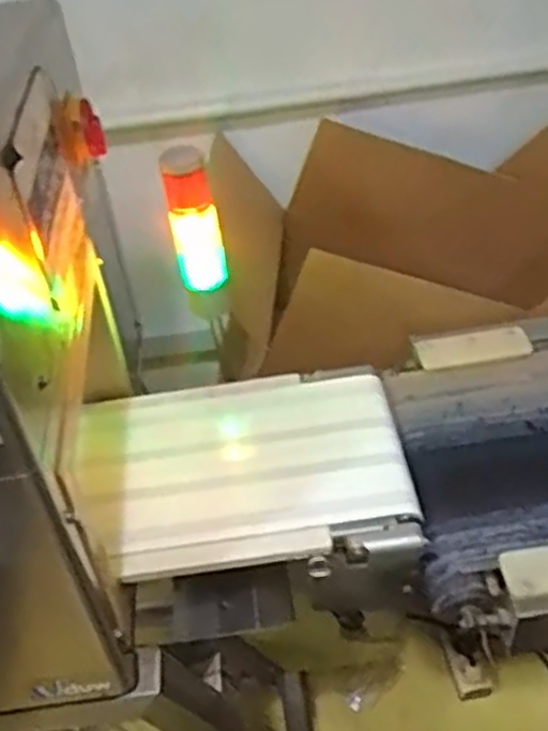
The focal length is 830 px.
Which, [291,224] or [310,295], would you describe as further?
[291,224]

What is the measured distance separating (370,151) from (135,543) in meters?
0.923

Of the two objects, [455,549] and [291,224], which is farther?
[291,224]

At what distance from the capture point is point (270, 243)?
5.220ft

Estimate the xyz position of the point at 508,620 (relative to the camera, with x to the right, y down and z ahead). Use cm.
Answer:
(23.3, 25.3, 81.4)

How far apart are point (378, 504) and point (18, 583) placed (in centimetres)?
40.7

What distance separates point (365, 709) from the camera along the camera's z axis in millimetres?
1455

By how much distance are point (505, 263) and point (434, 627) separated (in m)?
0.715

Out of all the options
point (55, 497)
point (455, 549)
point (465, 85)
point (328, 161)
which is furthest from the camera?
point (465, 85)

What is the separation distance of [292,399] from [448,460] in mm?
201

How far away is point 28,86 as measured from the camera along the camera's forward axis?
75.9 centimetres

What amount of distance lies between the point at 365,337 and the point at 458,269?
0.530 m

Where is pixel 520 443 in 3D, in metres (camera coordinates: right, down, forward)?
(0.286, 0.091, 0.957)

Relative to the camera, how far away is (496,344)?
1.062 meters

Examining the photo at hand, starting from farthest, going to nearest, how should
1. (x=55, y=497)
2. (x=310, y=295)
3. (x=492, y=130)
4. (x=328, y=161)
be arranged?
1. (x=492, y=130)
2. (x=328, y=161)
3. (x=310, y=295)
4. (x=55, y=497)

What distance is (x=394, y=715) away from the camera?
144.0cm

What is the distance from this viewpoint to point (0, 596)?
35.74 inches

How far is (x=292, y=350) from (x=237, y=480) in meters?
0.337

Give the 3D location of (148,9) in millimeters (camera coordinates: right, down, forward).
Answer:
(-213, -602, 1431)

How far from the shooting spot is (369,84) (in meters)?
1.664

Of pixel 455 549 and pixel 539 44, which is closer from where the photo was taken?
pixel 455 549

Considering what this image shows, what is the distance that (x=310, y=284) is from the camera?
3.956 ft

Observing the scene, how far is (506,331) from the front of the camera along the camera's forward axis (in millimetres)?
1078
